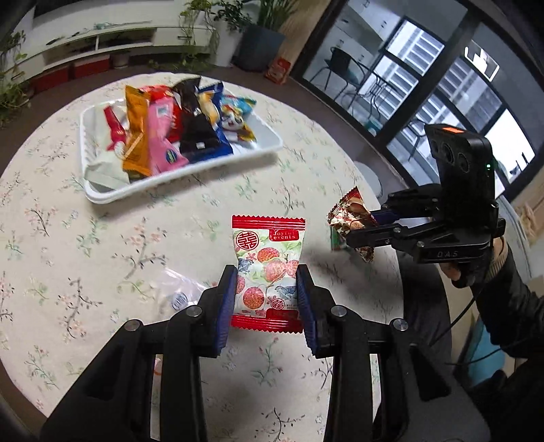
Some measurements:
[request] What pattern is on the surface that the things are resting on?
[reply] Small flowers and leafy sprigs
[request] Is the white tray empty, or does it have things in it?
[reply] It has things in it
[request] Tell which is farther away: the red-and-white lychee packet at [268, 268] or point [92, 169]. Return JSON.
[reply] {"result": "point [92, 169]"}
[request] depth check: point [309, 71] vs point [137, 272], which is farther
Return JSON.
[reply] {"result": "point [309, 71]"}
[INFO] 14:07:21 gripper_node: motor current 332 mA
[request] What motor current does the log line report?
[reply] 332 mA
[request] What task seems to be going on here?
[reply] Small wrapped packets are being picked up and moved with grippers.
